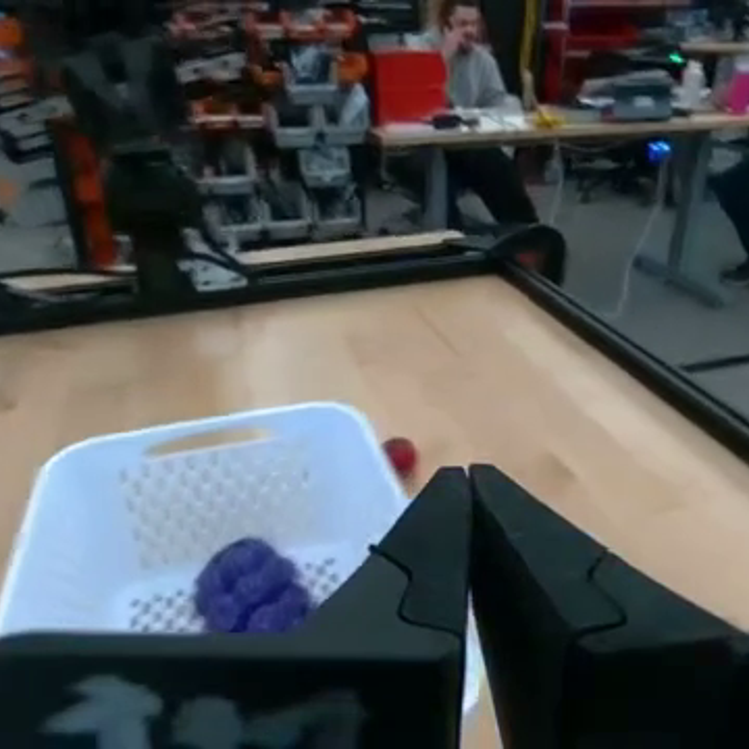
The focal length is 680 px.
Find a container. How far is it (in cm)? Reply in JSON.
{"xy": [213, 510], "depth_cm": 35.0}
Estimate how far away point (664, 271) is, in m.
3.200
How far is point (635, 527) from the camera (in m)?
0.384
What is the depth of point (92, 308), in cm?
66.2
